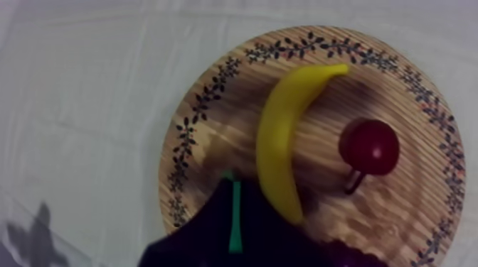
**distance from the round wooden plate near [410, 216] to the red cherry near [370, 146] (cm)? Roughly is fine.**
9cm.

